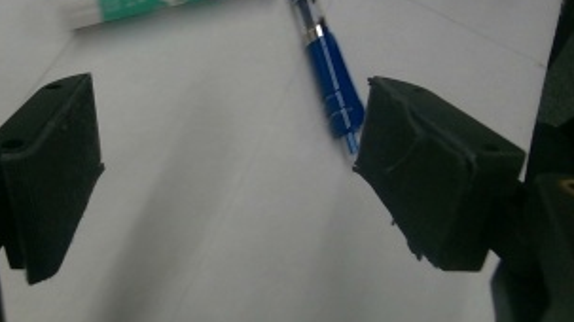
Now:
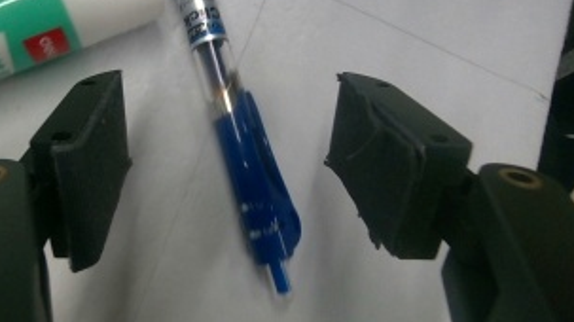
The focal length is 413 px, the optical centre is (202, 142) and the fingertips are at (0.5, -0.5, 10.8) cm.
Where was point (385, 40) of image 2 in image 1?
[423, 20]
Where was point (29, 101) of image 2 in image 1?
[187, 27]
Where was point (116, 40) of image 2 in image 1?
out of view
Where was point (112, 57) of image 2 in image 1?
[242, 6]
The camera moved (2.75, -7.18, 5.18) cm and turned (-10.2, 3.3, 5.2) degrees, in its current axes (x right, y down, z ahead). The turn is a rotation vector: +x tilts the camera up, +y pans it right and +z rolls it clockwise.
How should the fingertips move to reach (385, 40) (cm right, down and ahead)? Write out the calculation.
Match in image 1: (423, 20)
Lens distortion: small
With the camera's turn undone = (423, 20) rotated by (10.2, -3.3, -5.2) degrees = (393, -80)
Disparity in y = -80 - 40 = -120 px
Pixels from centre = -80 - 142 = -222 px
Depth = (focal length * move down - pixels from centre * move ahead) / disparity = (413 * (-7.18) - (-222) * 5.18) / (-120) = (-2965.34 - (-1149.96)) / (-120) = -1815.38 / (-120) = 15.1 cm
Right of the camera = (x - centre x) * depth / focal length = (385 - 202) * 15.1 / 413 = 6.7 cm
Down from the camera = (y - centre y) * depth / focal length = (40 - 142) * 15.1 / 413 = -3.7 cm
Offset = (right, down, depth) - fingertips = (6.7, -3.7, 15.1) - (0.5, -0.5, 10.8) = (6.2, -3.2, 4.3) cm
Is that point where the fingertips would close? no
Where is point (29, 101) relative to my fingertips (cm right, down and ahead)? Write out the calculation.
Match in image 1: (187, 27)
Lens distortion: small
With the camera's turn undone = (187, 27) rotated by (10.2, -3.3, -5.2) degrees = (147, -55)
Disparity in y = -55 - 101 = -156 px
Pixels from centre = -55 - 142 = -197 px
Depth = (focal length * move down - pixels from centre * move ahead) / disparity = (413 * (-7.18) - (-197) * 5.18) / (-156) = (-2965.34 - (-1020.46)) / (-156) = -1944.88 / (-156) = 12.5 cm
Right of the camera = (x - centre x) * depth / focal length = (29 - 202) * 12.5 / 413 = -5.2 cm
Down from the camera = (y - centre y) * depth / focal length = (101 - 142) * 12.5 / 413 = -1.2 cm
Offset = (right, down, depth) - fingertips = (-5.2, -1.2, 12.5) - (0.5, -0.5, 10.8) = (-5.7, -0.7, 1.7) cm
Is that point where the fingertips would close? no
